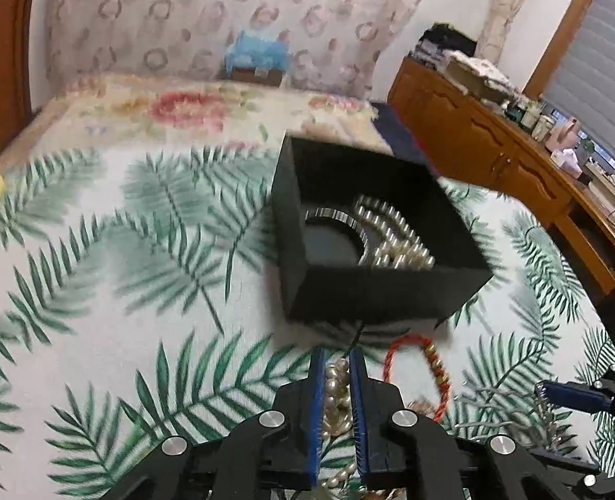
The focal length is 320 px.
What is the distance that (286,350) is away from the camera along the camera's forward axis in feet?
0.565

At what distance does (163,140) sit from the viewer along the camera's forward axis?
31.13 inches

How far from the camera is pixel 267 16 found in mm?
1521

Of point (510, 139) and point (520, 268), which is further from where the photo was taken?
point (510, 139)

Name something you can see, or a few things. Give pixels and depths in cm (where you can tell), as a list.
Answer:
- silver bangle (361, 231)
- pearl necklace (337, 402)
- wooden cabinet (519, 160): 118.7 cm

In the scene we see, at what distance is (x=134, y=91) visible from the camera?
3.084ft

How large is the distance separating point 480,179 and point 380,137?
2.136 ft

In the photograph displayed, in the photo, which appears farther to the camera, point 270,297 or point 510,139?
point 510,139

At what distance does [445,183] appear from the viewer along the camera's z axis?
0.370m

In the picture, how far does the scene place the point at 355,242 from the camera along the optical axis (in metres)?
0.242

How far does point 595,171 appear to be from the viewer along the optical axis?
1073 mm

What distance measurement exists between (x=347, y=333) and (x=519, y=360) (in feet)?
0.511

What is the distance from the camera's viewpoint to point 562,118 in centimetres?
128.6

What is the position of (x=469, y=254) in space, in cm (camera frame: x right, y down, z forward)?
(11.4, 0.1, 20.4)

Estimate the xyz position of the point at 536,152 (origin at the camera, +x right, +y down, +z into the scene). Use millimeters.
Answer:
(1000, -468, 1093)

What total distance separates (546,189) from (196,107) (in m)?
1.417

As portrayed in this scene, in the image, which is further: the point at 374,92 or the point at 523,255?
the point at 374,92

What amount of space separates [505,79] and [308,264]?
6.372 feet
